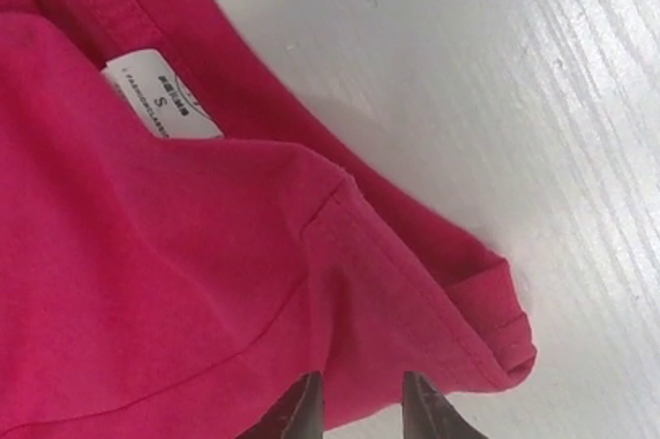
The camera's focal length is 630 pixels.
What's the straight distance from the white label at [162, 96] over to the crimson cloth at [57, 274] (millimetres)? 68
What's farther from the viewpoint: the white label or the crimson cloth? crimson cloth
What does the white label measure across (millimetres)? 13
